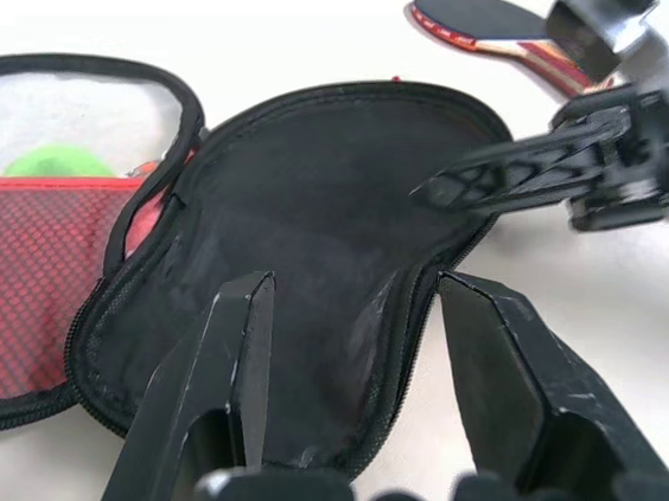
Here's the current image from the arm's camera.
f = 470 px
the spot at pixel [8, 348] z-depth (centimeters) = 15.9
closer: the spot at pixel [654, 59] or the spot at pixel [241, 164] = spot at pixel [654, 59]
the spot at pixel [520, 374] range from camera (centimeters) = 6.9
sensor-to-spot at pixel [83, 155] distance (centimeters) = 24.8
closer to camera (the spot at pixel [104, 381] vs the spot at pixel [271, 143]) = spot at pixel [104, 381]
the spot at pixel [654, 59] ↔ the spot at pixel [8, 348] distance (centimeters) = 26.6
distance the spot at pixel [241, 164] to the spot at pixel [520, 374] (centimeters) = 22.1
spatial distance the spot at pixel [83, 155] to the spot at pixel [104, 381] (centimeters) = 14.5
